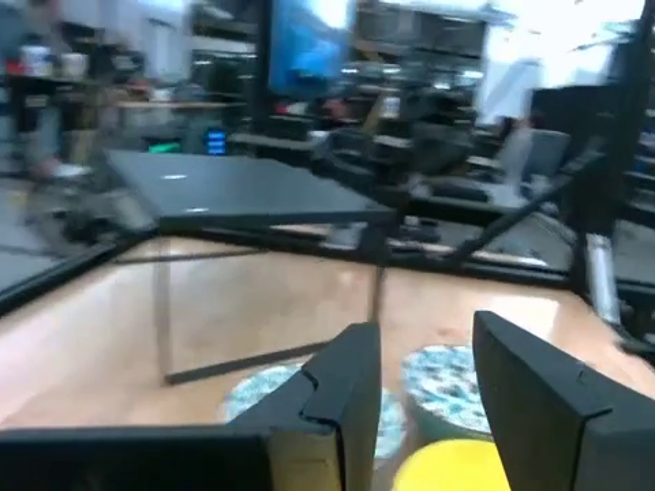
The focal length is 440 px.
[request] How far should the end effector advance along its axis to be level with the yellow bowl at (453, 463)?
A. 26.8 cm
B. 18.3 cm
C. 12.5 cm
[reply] C
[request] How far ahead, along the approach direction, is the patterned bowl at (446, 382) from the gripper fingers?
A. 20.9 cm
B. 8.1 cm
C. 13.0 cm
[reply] A
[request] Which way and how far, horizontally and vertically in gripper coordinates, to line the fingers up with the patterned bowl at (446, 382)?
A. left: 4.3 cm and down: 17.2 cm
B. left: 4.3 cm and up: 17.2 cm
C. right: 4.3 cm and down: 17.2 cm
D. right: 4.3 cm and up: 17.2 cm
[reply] C
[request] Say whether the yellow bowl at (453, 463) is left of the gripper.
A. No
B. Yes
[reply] A
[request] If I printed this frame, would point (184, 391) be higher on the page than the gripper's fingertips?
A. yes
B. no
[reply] B
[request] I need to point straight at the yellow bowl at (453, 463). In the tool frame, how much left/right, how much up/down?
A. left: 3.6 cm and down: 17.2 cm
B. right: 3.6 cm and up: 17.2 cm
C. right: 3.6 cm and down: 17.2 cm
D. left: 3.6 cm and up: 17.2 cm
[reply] C
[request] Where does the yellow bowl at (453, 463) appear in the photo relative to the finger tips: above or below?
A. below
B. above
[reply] A
